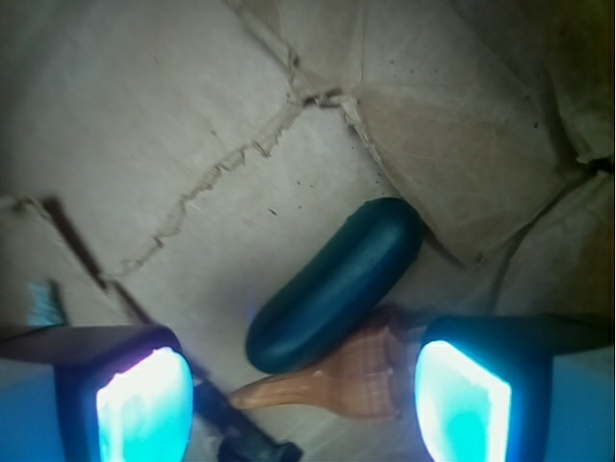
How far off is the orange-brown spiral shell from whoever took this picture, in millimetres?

105 mm

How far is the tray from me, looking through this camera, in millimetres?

can't see any tray

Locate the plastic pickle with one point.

column 332, row 286

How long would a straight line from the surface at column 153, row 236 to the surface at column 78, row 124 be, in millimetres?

49 mm

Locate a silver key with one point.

silver key not found

